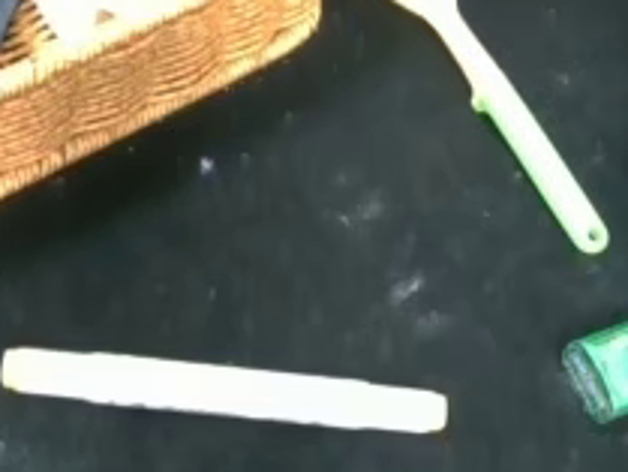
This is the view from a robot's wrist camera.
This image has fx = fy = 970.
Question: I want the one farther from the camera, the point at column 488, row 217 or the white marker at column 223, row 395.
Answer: The point at column 488, row 217 is further.

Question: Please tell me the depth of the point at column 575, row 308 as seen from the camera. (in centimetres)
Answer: Its depth is about 37.9 cm.

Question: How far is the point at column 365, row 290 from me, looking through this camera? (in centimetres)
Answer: Maybe 36.6 cm.

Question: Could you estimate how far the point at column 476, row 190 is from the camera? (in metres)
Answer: Somewhere near 0.395 m.

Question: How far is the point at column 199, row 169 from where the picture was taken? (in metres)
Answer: The depth is 0.375 m.

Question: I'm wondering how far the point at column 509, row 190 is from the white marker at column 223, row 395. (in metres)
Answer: About 0.148 m.

